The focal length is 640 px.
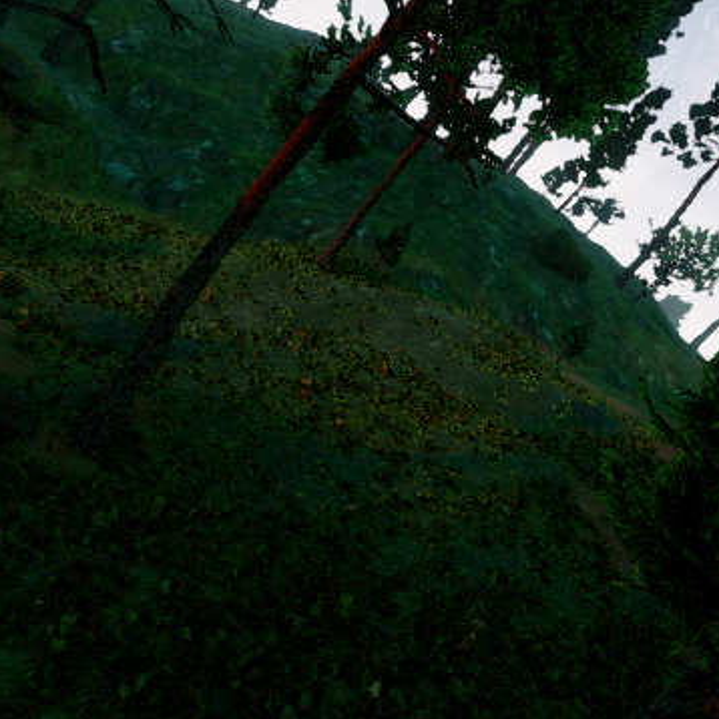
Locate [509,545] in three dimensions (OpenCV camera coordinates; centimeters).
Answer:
(374, 469, 1614)

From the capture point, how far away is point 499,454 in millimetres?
20489

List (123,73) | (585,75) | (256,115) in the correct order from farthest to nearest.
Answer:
(256,115), (123,73), (585,75)

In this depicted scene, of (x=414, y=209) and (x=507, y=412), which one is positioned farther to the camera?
(x=414, y=209)

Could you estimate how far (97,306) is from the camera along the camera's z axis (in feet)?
74.1

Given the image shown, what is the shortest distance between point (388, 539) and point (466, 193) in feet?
153

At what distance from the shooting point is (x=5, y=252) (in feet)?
93.8

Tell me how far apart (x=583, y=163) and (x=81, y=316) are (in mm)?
61781

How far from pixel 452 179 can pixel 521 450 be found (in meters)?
40.9

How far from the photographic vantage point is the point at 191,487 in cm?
1528

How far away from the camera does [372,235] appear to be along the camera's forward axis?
4245cm

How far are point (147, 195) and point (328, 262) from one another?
1265cm

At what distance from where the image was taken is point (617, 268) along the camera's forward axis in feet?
238

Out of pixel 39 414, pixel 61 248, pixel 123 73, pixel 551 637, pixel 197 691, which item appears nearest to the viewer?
pixel 197 691

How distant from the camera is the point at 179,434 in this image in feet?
55.4

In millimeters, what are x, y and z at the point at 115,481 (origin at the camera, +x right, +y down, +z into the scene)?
(-5450, 2724, 14196)

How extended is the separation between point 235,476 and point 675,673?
11129 millimetres

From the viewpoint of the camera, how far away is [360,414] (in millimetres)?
20512

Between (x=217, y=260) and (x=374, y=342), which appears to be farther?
(x=374, y=342)

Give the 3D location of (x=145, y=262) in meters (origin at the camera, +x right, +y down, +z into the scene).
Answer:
(-10.49, -4.73, 31.34)

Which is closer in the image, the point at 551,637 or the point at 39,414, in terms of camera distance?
the point at 551,637

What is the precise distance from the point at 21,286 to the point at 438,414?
15.9 metres

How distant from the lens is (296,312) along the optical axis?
29191 millimetres
